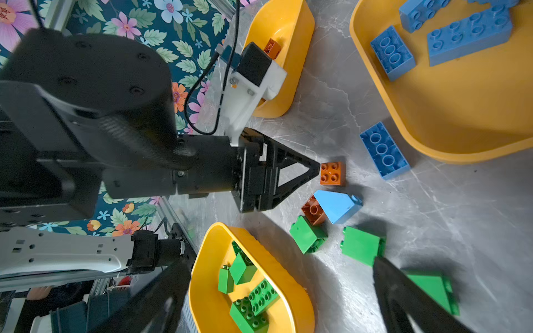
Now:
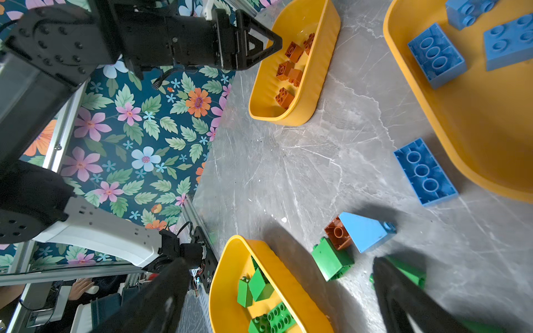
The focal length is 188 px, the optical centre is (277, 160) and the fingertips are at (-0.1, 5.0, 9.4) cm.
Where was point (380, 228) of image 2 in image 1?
[348, 199]
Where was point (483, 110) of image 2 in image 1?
[428, 97]
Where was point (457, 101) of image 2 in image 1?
[408, 91]
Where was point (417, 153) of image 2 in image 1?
[378, 134]
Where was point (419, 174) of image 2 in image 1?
[380, 152]
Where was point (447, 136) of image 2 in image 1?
[401, 119]
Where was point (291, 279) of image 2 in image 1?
[272, 259]
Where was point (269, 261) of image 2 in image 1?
[250, 245]
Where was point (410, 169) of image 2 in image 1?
[372, 149]
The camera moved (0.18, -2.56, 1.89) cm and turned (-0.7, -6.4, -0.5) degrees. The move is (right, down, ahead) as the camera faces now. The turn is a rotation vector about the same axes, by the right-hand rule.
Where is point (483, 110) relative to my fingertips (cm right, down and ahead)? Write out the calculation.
In image 1: (428, 97)
Lens distortion: small, but non-square pixels can throw off triangulation
Estimated depth: about 18.7 cm
Right of the camera: about 20.6 cm
Down from the camera: about -4.8 cm
Offset = (right, down, depth) - fingertips = (20.6, -4.8, 18.7) - (-0.1, 5.0, 9.4) = (20.7, -9.8, 9.3) cm
Would closing now pinch that exact spot? no
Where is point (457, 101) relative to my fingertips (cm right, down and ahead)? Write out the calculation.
In image 1: (408, 91)
Lens distortion: small, but non-square pixels can throw off triangulation
Estimated depth: about 20.4 cm
Right of the camera: about 19.5 cm
Down from the camera: about -6.0 cm
Offset = (right, down, depth) - fingertips = (19.5, -6.0, 20.4) - (-0.1, 5.0, 9.4) = (19.6, -11.0, 11.0) cm
Would closing now pinch that exact spot? no
